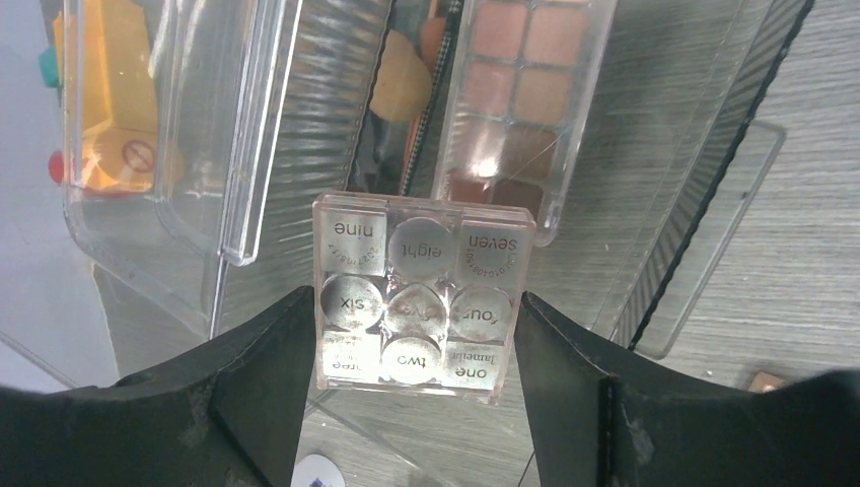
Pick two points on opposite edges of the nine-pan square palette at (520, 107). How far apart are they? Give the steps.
Physical span: about 5.3 cm
Endpoints: (451, 90), (583, 124)
Span in pixels = sqrt((583 - 451)^2 + (124 - 90)^2) = 136 px
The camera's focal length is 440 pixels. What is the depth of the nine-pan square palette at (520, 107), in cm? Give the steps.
Depth = focal length * physical span / span in pixels = 440 * 5.3 / 136 = 17.1 cm
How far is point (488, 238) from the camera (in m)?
0.128
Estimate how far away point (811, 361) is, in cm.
19.5
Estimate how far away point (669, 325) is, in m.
0.217
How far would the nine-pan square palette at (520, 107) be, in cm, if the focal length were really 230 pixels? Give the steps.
Depth = focal length * physical span / span in pixels = 230 * 5.3 / 136 = 9.0 cm
